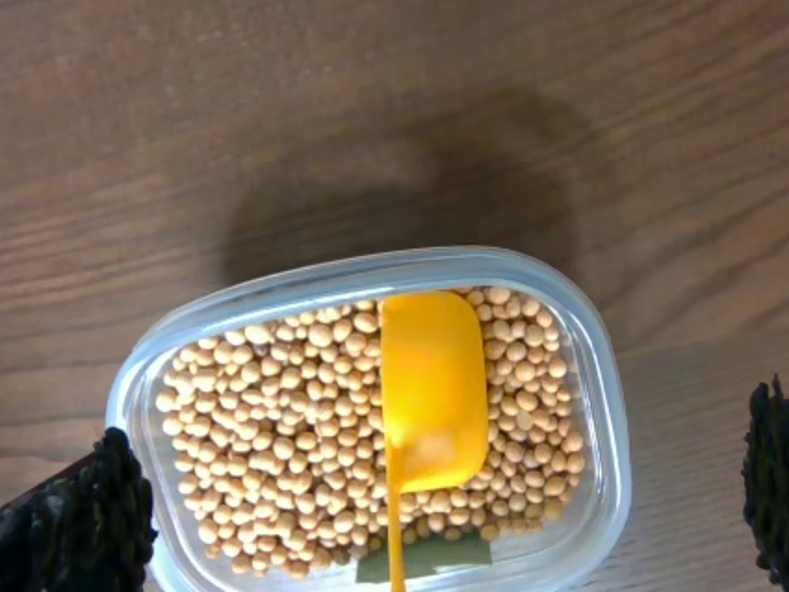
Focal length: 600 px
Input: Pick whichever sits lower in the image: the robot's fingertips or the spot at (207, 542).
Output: In the image, the spot at (207, 542) appears lower than the robot's fingertips.
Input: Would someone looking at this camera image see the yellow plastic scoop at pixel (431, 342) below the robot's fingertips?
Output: No.
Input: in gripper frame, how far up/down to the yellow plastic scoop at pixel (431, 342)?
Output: In the gripper frame, the vertical correction needed to align with the yellow plastic scoop at pixel (431, 342) is 0.031 meters down.
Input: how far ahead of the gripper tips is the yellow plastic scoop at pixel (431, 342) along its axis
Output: The gripper's remaining advance to be level with the yellow plastic scoop at pixel (431, 342) is 0.087 meters.
